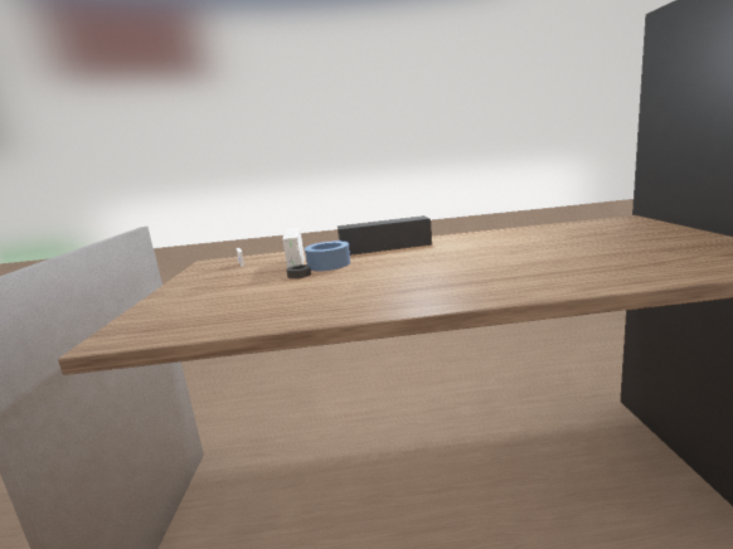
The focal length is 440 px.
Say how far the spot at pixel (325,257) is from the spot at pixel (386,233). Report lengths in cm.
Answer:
21
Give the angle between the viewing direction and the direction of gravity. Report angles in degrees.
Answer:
74
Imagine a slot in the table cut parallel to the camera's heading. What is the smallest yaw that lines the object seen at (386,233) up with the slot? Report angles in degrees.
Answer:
84
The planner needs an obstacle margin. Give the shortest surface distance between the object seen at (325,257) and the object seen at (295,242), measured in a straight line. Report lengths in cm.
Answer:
1
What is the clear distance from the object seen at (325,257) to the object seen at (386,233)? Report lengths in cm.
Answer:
3
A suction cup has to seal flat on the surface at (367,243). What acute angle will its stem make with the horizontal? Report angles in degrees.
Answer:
0
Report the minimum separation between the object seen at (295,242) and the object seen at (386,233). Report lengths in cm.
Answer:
10
